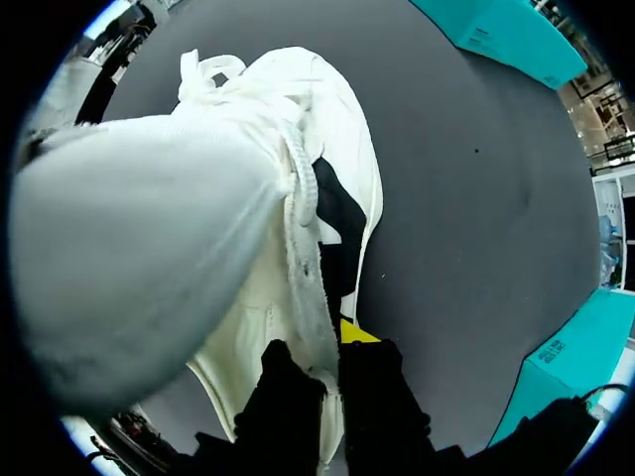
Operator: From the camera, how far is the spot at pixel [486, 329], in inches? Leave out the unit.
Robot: 5.8
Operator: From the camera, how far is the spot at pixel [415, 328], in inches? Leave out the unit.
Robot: 5.9
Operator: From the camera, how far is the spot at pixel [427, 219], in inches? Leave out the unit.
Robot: 5.8
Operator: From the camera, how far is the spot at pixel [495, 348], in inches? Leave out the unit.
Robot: 5.8
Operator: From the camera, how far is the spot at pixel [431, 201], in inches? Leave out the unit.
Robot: 5.8
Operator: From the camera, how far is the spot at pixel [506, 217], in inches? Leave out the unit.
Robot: 5.7
